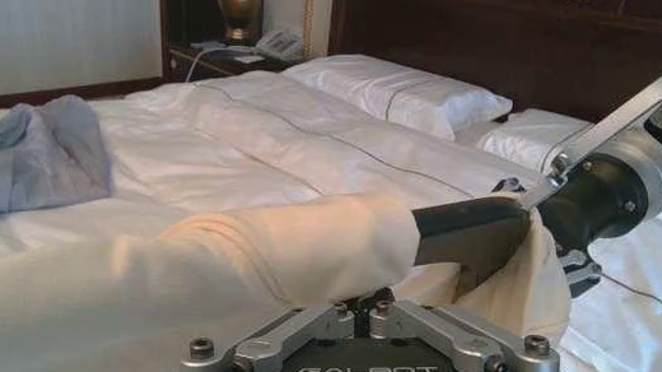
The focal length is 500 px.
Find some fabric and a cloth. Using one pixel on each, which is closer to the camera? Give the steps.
Fabric: at (418, 100), depth ~ 170.9 cm
Cloth: at (41, 157), depth ~ 101.0 cm
Depths: 101.0 < 170.9
Closer to the camera: cloth
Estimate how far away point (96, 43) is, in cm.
340.0
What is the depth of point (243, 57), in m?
2.343
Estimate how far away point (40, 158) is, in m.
1.007
